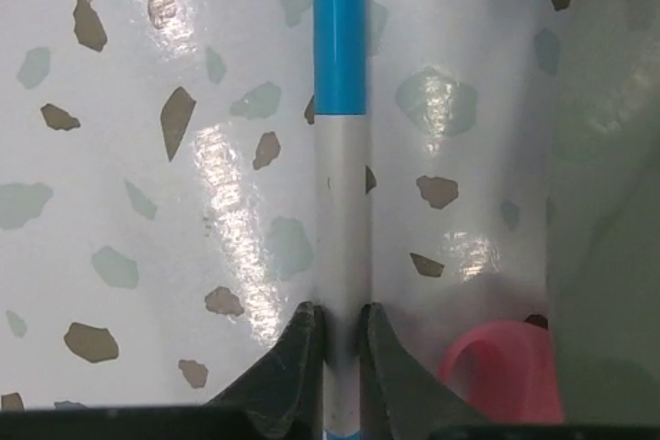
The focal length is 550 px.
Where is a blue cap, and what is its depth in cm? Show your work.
Location: (341, 24)
Edges: (314, 46), (365, 46)
Span in pixels = 365 - 314 = 51 px
Physical span ~ 1.2 cm
Distance = focal length * physical span / span in pixels = 550 * 1.2 / 51 = 12.9 cm
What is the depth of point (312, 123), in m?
0.140
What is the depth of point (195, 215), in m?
0.148
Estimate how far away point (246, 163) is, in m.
0.144
